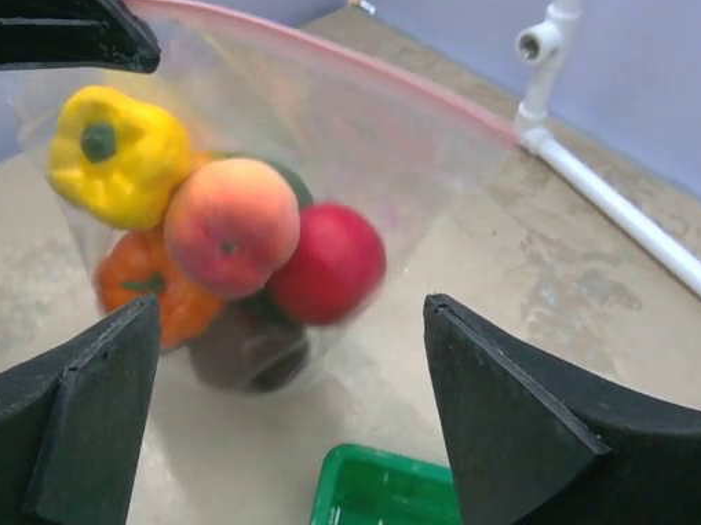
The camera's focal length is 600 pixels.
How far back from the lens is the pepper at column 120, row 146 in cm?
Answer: 30.4
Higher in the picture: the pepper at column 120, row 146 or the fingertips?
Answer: the pepper at column 120, row 146
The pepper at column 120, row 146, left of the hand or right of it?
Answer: left
